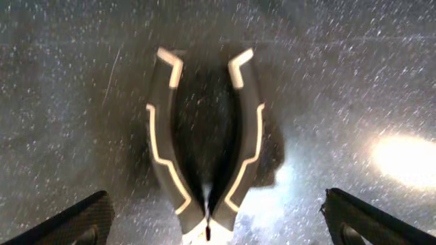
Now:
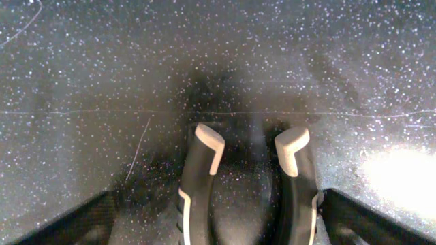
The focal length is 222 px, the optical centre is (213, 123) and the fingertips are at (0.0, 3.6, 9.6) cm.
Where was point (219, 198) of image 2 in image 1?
[184, 119]
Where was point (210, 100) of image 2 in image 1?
[171, 31]
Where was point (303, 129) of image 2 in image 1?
[248, 48]
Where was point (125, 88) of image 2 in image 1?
[96, 21]
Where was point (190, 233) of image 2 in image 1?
[156, 139]
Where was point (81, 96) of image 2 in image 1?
[57, 29]
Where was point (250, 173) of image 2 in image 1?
[209, 97]
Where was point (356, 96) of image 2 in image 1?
[298, 26]
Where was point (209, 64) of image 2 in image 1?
out of view
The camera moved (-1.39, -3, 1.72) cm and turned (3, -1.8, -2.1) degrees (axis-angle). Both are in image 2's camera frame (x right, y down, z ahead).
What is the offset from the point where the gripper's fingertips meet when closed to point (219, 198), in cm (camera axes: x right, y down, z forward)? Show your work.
In image 1: (184, 119)
Lens distortion: small
Without the rotation = (184, 119) rotated by (-3, 1.8, 2.1) degrees = (191, 130)
Parallax in y = 130 - 198 = -68 px
Pixels from centre = 130 - 123 = 7 px
Depth = (focal length * move down - pixels from centre * move ahead) / parallax = (222 * (-3) - 7 * 1.72) / (-68) = (-666 - 12.04) / (-68) = -678.04 / (-68) = 10.0 cm
Right of the camera = (x - centre x) * depth / focal length = (219 - 213) * 10.0 / 222 = 0.3 cm
Down from the camera = (y - centre y) * depth / focal length = (198 - 123) * 10.0 / 222 = 3.4 cm
Offset = (right, down, depth) - fingertips = (0.3, 3.4, 10.0) - (0.0, 3.6, 9.6) = (0.3, -0.2, 0.4) cm
Is that point where the fingertips would close? yes
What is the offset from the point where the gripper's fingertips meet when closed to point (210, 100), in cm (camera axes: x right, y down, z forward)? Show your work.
In image 1: (171, 31)
Lens distortion: small
Without the rotation = (171, 31) rotated by (-3, 1.8, 2.1) degrees = (182, 43)
Parallax in y = 43 - 100 = -57 px
Pixels from centre = 43 - 123 = -80 px
Depth = (focal length * move down - pixels from centre * move ahead) / parallax = (222 * (-3) - (-80) * 1.72) / (-57) = (-666 - (-137.6)) / (-57) = -528.4 / (-57) = 9.3 cm
Right of the camera = (x - centre x) * depth / focal length = (210 - 213) * 9.3 / 222 = -0.1 cm
Down from the camera = (y - centre y) * depth / focal length = (100 - 123) * 9.3 / 222 = -1.0 cm
Offset = (right, down, depth) - fingertips = (-0.1, -1.0, 9.3) - (0.0, 3.6, 9.6) = (-0.1, -4.6, -0.3) cm
Is that point where the fingertips would close? no
